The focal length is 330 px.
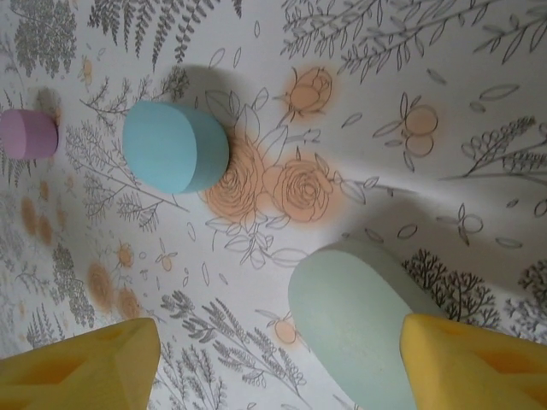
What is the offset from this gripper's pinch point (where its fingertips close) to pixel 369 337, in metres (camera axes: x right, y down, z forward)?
(0.028, 0.006, 0.010)

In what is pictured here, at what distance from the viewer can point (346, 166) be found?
127 mm

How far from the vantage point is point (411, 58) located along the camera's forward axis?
109mm

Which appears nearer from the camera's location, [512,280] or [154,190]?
[512,280]

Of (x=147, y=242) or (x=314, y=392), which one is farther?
(x=147, y=242)

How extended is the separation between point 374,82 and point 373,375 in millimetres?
98

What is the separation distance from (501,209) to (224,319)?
0.455 ft

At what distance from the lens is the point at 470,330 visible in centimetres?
7.7

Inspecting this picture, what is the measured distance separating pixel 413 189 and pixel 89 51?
9.19 inches

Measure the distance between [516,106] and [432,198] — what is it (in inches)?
1.37

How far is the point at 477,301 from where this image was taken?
0.349ft

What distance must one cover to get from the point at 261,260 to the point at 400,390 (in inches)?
3.13

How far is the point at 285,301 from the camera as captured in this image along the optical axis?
153 millimetres

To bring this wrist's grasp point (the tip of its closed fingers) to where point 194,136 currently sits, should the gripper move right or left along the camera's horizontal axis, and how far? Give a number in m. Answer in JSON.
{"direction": "left", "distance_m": 0.035}

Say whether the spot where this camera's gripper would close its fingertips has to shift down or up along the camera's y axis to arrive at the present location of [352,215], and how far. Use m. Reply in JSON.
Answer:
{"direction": "up", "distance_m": 0.031}

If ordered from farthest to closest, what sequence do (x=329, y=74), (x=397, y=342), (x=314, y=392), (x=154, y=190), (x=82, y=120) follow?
(x=82, y=120)
(x=154, y=190)
(x=314, y=392)
(x=329, y=74)
(x=397, y=342)

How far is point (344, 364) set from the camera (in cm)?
11.2

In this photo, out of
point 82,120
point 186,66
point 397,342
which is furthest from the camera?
point 82,120

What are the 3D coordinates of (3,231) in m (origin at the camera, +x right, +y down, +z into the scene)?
(-0.327, 0.033, 0.397)

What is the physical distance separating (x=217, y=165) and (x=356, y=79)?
7.0 cm

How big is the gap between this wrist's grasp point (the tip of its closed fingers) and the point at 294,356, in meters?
0.07

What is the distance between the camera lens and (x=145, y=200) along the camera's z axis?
0.21 metres

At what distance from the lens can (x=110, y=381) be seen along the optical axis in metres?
0.07

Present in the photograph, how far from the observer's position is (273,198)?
0.492 ft

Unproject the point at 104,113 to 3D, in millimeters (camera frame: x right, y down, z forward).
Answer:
(-117, -63, 227)

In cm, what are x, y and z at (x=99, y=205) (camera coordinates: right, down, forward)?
(-13.1, 0.1, 24.7)

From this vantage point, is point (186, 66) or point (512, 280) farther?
point (186, 66)
